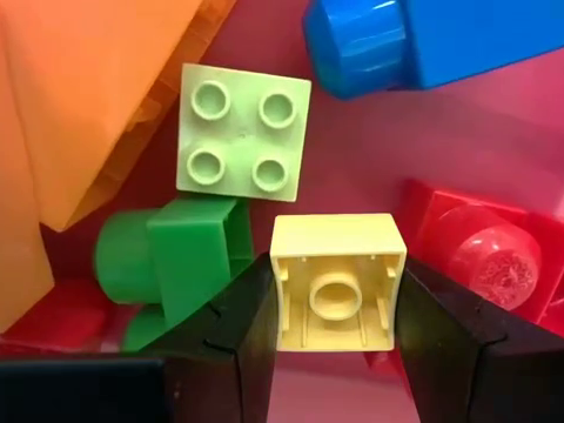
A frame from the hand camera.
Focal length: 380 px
A straight line from the yellow block at x=337, y=253 to the green block at x=243, y=107 would be 0.043 meters long.
The green block at x=243, y=107 is approximately 0.031 meters in width.
The photo places the green block at x=243, y=107 at a depth of 0.096 meters.
